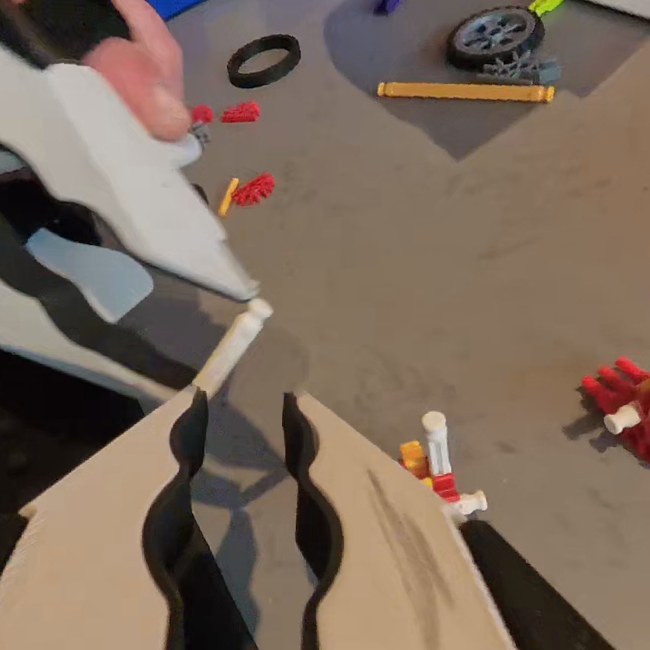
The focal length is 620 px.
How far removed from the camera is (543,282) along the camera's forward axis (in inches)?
10.11

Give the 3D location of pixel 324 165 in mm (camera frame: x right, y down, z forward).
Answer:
(-4, -73, 341)

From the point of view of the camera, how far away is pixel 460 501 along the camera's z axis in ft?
0.599

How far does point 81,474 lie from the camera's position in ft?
0.320

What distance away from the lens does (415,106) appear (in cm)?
35.5

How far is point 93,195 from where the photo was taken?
5.67 inches

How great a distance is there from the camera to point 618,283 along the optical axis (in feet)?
0.815

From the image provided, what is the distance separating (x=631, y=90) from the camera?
32.0 centimetres

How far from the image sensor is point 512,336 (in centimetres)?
24.2

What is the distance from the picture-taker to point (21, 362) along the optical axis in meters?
0.263
